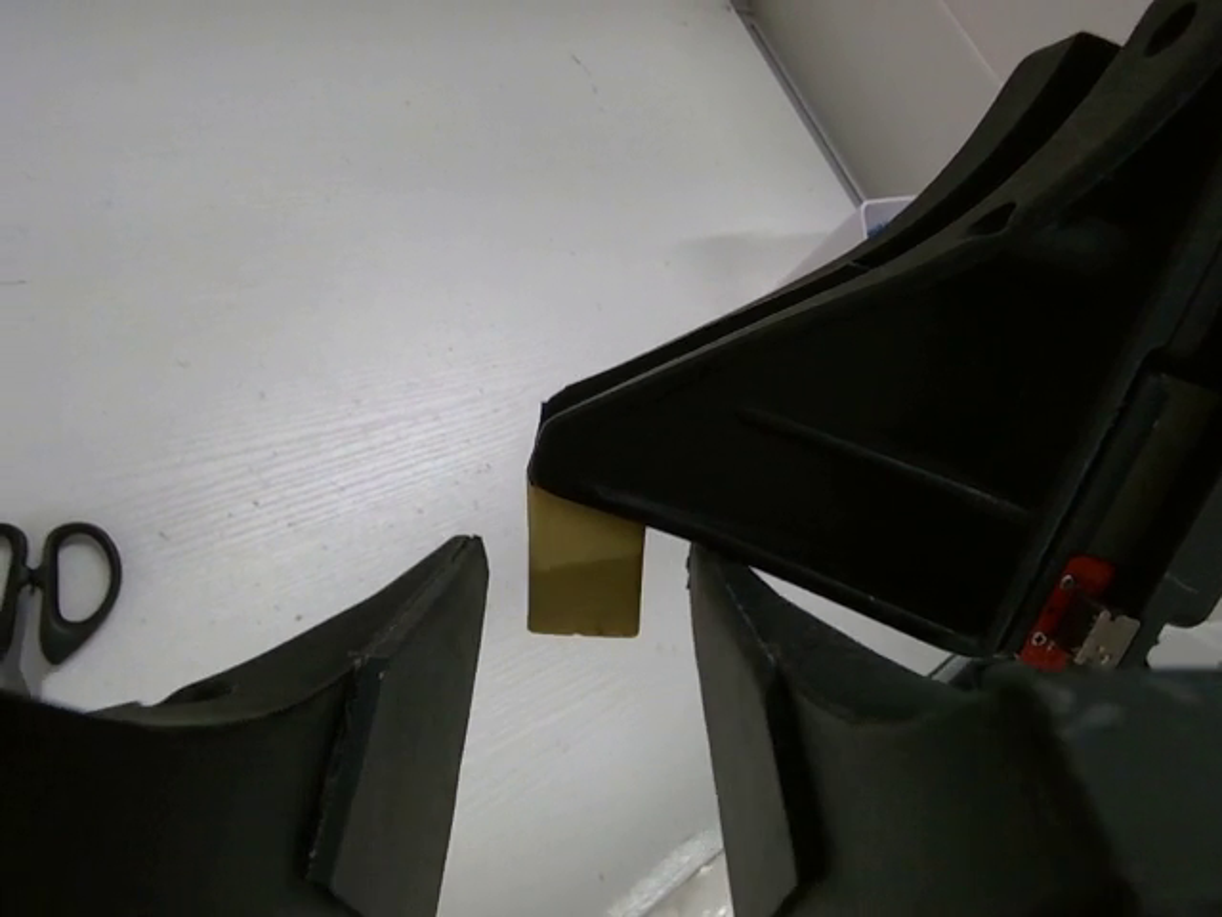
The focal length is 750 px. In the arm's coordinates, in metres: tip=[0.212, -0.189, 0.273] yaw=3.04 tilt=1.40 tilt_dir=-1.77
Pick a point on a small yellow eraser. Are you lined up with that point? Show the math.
Small yellow eraser: pixel (587, 553)
Going straight down, the gripper lands at: (587, 551)
Error right in the picture: about -0.006 m
Error up in the picture: about -0.007 m
Picture right, in the arm's axes = (cos(yaw), sin(yaw)) = (cos(3.04), sin(3.04)) = (-0.995, 0.101)
Picture up, in the arm's axes = (-sin(yaw), cos(yaw)) = (-0.101, -0.995)
Move = error right * picture right + error up * picture up = -0.006 * (-0.995, 0.101) + (-0.007) * (-0.101, -0.995) = (0.007, 0.006) m
Goal = tip + move = (0.212, -0.189) + (0.007, 0.006) = (0.219, -0.183) m
Length of the move = sqrt(0.007^2 + 0.006^2) = 0.009 m
Lined up (within 0.02 m)? 0.009 < 0.02, so yes
